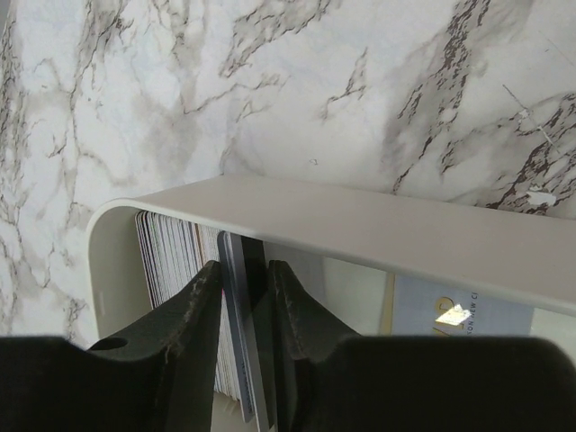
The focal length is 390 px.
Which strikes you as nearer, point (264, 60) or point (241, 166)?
point (264, 60)

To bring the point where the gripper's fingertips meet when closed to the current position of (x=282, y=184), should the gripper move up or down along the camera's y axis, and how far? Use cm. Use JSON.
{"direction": "up", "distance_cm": 3.6}

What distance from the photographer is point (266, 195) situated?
0.551ft

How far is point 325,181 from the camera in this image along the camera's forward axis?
0.616ft

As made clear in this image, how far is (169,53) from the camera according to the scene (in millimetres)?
208

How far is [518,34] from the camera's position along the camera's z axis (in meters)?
0.141

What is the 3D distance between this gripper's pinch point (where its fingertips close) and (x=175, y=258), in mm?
45

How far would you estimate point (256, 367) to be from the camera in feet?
0.514

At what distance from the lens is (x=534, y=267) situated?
0.360 ft

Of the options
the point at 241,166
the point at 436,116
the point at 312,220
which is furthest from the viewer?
the point at 241,166

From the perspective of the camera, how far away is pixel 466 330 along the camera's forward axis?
0.169 meters

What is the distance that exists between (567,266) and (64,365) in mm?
124

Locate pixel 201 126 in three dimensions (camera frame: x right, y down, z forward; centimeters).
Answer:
(-4.8, -4.9, 21.1)

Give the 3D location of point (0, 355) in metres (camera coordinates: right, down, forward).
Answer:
(-0.025, 0.012, 0.031)

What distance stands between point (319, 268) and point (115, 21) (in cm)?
18.1

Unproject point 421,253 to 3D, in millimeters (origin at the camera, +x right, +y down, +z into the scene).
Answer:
(39, 11, 117)

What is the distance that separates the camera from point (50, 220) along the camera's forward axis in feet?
0.980

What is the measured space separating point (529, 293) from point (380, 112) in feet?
0.321

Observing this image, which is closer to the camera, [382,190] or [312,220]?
[312,220]

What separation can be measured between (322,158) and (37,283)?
29.5 centimetres

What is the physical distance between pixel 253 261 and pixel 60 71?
20.5 centimetres

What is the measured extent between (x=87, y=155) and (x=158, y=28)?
4.08 inches

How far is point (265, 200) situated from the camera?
0.162 meters

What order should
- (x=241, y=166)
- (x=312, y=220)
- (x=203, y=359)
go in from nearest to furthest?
(x=203, y=359), (x=312, y=220), (x=241, y=166)

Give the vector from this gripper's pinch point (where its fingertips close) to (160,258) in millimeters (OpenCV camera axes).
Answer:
(-44, -1, 31)

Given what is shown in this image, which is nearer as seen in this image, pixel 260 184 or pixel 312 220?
pixel 312 220

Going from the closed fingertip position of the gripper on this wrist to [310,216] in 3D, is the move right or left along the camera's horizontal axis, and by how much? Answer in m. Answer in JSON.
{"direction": "right", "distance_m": 0.024}
